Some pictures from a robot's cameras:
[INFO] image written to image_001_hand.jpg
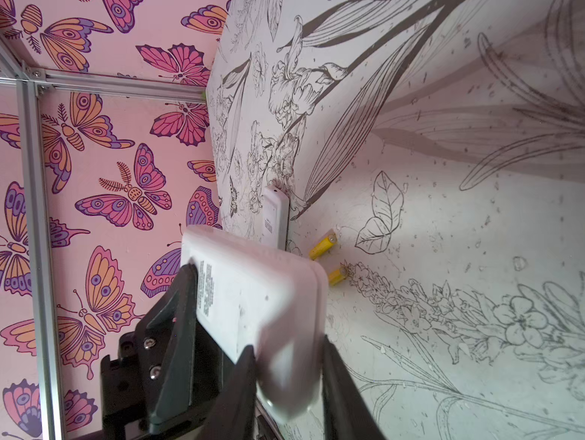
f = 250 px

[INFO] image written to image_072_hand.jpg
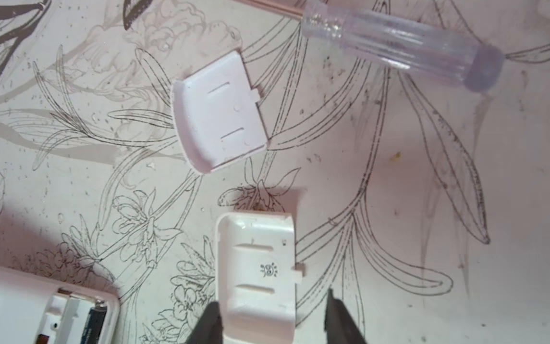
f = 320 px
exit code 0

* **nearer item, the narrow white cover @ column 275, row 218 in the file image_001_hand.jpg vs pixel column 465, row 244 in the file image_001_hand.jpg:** pixel column 465, row 244 in the file image_001_hand.jpg
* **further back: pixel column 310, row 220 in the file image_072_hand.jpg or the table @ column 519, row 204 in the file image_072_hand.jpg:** pixel column 310, row 220 in the file image_072_hand.jpg
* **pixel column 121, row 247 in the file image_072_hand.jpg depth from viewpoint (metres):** 0.199
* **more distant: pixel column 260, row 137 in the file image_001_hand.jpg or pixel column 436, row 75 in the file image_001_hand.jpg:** pixel column 260, row 137 in the file image_001_hand.jpg
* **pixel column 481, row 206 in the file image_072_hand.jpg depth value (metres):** 0.123
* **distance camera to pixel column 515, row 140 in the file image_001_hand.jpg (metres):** 0.119
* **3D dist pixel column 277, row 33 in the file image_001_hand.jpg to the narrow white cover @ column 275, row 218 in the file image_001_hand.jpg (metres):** 0.212
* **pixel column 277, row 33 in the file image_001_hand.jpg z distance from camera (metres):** 0.303
